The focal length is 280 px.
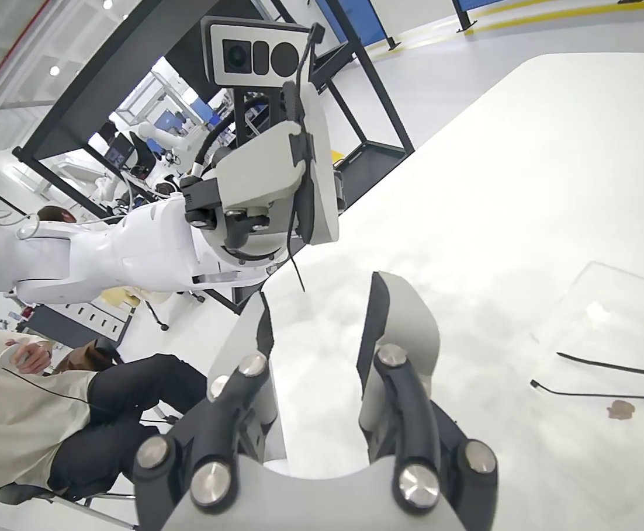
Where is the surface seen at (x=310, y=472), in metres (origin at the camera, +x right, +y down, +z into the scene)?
(-0.011, 0.187, 0.232)

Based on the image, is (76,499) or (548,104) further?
(76,499)

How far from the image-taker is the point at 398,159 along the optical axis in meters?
0.935

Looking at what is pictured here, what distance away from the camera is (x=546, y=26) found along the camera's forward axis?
2.056 metres

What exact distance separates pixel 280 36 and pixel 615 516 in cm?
32.5

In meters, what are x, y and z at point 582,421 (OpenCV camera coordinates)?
(0.158, 0.095, 0.150)

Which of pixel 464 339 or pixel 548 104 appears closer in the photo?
pixel 464 339

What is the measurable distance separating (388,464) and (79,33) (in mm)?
5824

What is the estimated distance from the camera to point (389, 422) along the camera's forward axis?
0.069 meters

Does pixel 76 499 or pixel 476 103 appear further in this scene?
pixel 76 499

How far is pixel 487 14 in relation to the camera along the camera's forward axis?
2843mm

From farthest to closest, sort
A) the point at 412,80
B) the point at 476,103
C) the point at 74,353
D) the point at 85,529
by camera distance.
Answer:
the point at 412,80 > the point at 85,529 > the point at 74,353 > the point at 476,103

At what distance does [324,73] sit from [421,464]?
0.904m

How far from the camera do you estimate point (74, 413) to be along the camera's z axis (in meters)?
0.779

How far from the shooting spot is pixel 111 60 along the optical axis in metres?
0.571

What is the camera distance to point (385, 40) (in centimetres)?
399.5

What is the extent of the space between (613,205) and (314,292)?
32.9cm

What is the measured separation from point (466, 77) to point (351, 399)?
277.4 centimetres

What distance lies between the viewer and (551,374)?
0.578ft

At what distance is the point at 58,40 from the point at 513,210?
18.297ft

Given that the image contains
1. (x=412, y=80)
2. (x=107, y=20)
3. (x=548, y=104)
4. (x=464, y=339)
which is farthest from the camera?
(x=107, y=20)

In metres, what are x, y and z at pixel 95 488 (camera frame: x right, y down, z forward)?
(-0.607, 0.594, 0.669)

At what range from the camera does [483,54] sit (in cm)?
235.1
